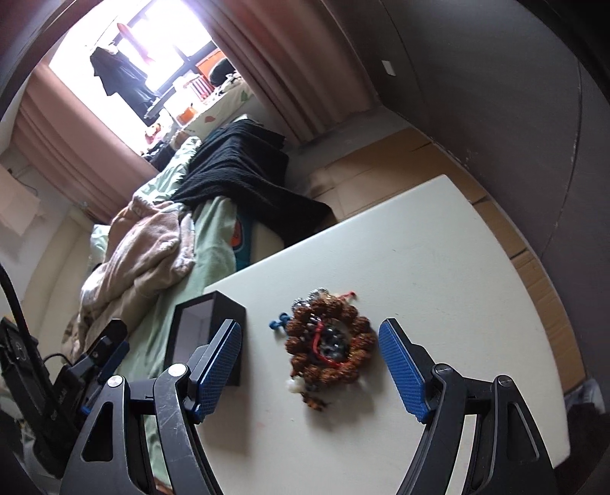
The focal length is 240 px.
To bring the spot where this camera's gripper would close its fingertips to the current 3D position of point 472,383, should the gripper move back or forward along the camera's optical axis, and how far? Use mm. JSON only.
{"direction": "back", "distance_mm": 65}

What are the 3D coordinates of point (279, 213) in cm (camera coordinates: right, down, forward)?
(-10.1, -17.1, 80.7)

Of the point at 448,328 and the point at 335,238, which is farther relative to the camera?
the point at 335,238

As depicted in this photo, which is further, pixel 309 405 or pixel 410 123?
pixel 410 123

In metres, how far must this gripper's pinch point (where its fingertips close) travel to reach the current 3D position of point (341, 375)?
0.091

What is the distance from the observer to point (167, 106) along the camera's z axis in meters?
1.268

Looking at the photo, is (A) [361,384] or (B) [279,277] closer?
(A) [361,384]

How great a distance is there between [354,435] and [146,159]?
224.1cm

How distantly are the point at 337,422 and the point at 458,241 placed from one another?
0.720 feet

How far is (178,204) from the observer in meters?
0.625

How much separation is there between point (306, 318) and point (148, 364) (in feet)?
1.361

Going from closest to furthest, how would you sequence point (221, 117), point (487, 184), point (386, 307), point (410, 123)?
point (386, 307)
point (487, 184)
point (410, 123)
point (221, 117)

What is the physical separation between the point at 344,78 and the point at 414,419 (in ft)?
5.274

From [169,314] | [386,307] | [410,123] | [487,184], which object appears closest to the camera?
[386,307]

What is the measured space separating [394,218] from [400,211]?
1.3 centimetres

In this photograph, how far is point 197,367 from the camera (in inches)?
3.07

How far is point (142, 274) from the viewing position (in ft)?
1.579

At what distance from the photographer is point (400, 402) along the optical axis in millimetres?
168

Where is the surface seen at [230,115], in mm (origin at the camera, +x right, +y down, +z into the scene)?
(-540, -1016, 1334)

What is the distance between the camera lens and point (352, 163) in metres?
1.151

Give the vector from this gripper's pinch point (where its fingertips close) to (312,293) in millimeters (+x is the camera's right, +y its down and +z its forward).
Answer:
(4, 1, 152)

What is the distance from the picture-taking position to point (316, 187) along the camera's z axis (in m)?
1.193

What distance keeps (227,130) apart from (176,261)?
0.865m

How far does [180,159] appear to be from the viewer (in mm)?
1073

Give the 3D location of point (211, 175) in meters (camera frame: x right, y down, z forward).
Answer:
(-0.313, -0.280, 0.681)

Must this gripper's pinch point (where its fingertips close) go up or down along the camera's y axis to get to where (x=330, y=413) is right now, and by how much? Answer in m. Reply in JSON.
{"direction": "down", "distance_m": 0.111}

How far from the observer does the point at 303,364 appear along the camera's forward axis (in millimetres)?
204
